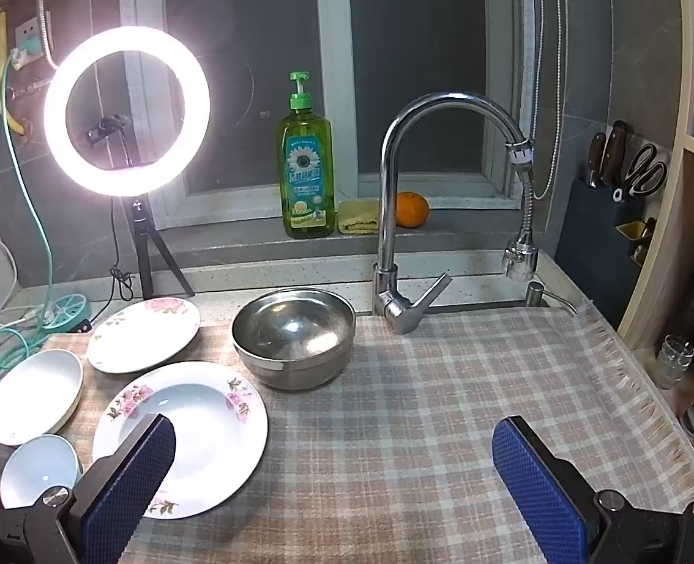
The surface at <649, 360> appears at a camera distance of 17.8 in.
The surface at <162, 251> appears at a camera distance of 23.4 in.
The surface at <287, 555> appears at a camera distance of 10.3 in.
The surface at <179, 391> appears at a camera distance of 16.0 in.
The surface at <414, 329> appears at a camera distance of 20.3 in.
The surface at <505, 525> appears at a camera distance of 10.9 in.
